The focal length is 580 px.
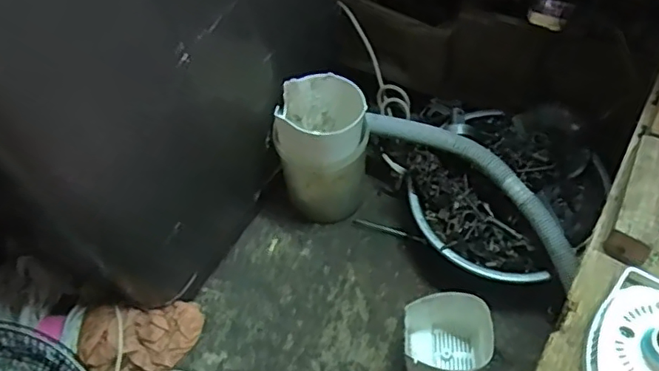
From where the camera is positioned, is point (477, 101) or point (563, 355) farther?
point (477, 101)

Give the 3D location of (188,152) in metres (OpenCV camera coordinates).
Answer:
(-0.188, -0.044, 0.785)

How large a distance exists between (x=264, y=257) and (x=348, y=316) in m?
0.168

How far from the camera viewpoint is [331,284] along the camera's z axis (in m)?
0.901

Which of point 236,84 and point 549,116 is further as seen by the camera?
point 549,116

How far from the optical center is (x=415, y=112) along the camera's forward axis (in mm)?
998

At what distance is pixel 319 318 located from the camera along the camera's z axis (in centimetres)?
86.8

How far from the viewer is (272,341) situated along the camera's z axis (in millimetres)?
861

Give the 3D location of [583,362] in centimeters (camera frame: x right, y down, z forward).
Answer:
(21.9, 15.3, 48.8)

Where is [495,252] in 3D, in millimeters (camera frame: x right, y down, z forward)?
(241, 97, 825)

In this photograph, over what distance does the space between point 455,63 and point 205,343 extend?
582 mm

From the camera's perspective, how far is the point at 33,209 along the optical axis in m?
0.969

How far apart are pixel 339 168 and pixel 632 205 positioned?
15.85 inches

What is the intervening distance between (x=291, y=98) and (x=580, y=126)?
0.456 m

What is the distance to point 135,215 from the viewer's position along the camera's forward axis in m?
0.795

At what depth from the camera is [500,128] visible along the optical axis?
34.90 inches

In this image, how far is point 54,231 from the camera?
0.850m

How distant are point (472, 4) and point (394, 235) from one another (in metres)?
0.385

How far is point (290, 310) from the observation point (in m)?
0.882

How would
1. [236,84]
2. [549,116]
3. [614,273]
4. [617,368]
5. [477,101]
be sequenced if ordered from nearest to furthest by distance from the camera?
[617,368], [614,273], [236,84], [549,116], [477,101]

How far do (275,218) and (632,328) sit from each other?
1.984ft

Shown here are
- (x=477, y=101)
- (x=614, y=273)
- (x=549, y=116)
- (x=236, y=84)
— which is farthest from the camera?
(x=477, y=101)

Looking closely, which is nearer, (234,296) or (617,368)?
(617,368)
